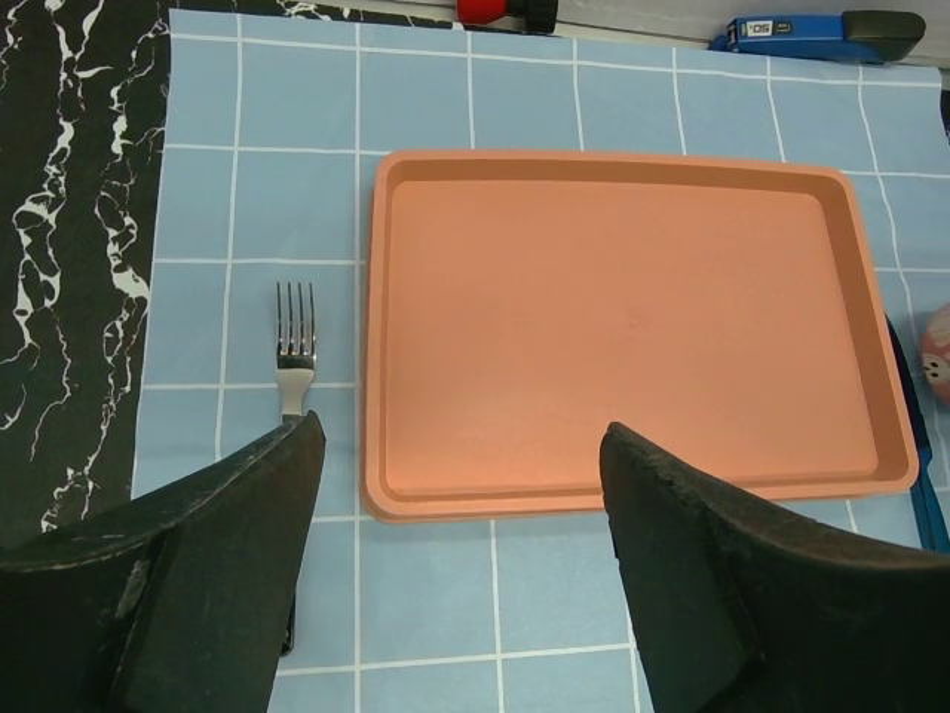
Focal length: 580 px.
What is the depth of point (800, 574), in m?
0.061
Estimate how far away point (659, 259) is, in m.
0.396
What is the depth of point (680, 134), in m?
0.441
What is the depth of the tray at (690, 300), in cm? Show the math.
True size ~ 33.8 cm
Opposite edges: (367, 337), (884, 320)
Size in pixels = sqrt((884 - 367)**2 + (337 - 320)**2) = 517 px
Distance from the camera = focal length * true size / size in pixels = 580 * 33.8 / 517 = 37.9 cm
